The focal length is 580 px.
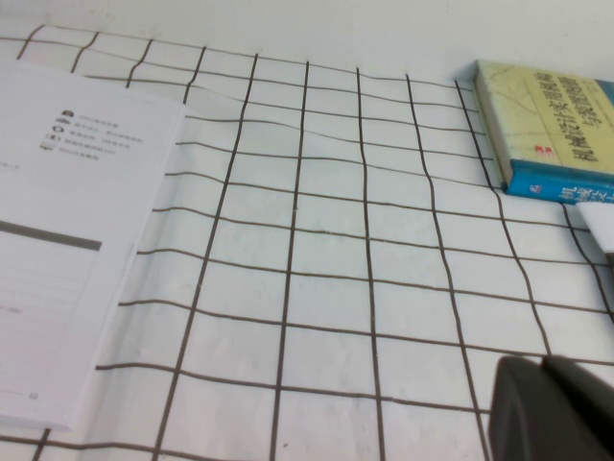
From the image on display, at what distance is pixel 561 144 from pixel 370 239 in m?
0.186

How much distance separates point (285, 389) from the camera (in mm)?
274

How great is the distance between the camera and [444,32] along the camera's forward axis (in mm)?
523

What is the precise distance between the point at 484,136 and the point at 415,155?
76 millimetres

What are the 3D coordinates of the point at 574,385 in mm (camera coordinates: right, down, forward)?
(46, 24, 101)

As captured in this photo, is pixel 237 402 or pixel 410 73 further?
pixel 410 73

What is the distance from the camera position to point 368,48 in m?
0.535

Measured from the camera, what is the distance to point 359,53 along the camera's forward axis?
0.538 metres

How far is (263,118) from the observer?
1.495 feet

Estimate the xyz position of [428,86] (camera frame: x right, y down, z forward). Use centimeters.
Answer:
(11.3, -14.3, 53.5)

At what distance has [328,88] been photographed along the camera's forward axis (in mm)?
507

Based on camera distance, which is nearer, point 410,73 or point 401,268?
point 401,268

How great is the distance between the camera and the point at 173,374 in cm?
27.1

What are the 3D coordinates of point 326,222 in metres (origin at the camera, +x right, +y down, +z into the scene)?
(0.014, -0.013, 0.371)

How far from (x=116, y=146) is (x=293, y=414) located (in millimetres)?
223

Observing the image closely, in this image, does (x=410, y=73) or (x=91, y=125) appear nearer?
(x=91, y=125)

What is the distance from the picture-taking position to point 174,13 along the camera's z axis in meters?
0.517

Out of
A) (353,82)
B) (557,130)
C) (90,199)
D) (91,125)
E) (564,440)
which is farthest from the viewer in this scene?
(353,82)

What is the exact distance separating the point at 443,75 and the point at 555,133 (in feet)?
0.447

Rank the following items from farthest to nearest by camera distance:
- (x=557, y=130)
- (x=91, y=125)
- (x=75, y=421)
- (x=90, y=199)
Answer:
(x=557, y=130) → (x=91, y=125) → (x=90, y=199) → (x=75, y=421)

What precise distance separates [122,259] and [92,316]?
1.63 inches

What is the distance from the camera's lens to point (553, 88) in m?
0.517

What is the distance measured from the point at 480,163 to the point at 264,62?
213 mm
